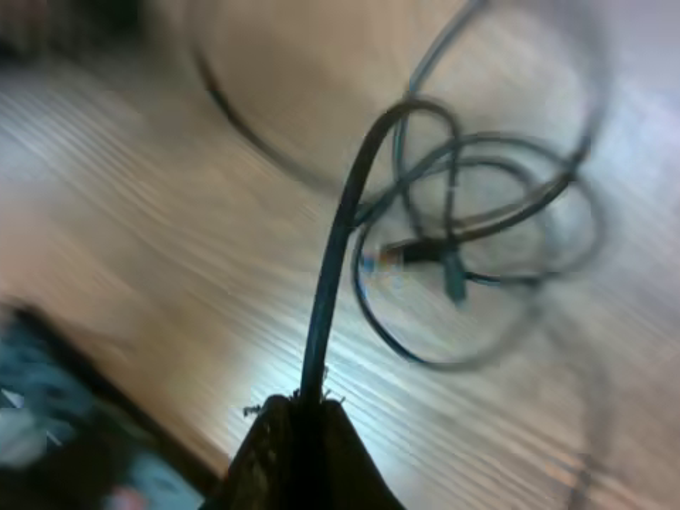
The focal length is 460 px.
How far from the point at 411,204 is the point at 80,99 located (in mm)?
251

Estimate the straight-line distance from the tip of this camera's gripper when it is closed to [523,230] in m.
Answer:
0.197

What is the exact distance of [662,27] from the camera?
0.220m

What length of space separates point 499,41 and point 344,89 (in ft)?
0.279

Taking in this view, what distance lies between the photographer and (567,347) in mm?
260

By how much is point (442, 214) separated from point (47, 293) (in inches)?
12.76

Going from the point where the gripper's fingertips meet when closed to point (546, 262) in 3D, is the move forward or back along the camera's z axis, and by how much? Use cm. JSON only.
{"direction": "forward", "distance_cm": 16.0}

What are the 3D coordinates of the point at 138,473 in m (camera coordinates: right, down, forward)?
(-0.154, 0.167, 0.342)

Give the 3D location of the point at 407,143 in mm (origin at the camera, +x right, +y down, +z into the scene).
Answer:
(38, -63, 263)

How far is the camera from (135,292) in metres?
0.341

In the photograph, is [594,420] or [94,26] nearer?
[594,420]

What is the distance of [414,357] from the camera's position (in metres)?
0.286

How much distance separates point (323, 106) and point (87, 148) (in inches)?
7.33

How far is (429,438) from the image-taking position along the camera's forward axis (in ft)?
0.963

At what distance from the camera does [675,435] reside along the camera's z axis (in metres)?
0.252

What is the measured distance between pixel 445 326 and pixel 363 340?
0.171 feet

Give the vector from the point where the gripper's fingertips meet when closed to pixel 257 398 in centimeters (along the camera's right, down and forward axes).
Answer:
(-5.4, 6.9, 23.2)

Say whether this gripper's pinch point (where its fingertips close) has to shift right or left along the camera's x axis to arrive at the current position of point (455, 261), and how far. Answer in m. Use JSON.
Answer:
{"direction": "right", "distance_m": 0.071}

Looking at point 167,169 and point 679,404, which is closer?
point 679,404

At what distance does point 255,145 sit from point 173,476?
9.78 inches

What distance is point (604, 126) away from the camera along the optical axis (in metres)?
0.234

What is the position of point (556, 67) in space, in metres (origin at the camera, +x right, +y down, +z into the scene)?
(0.108, -0.095, 0.235)

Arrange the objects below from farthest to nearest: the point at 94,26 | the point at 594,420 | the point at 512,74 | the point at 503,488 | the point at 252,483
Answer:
the point at 94,26, the point at 503,488, the point at 594,420, the point at 512,74, the point at 252,483

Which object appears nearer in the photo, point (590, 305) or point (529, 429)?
point (590, 305)

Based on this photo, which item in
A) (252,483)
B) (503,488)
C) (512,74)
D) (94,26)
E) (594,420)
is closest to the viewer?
(252,483)

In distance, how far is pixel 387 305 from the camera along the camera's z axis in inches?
11.21

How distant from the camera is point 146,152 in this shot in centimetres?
31.4
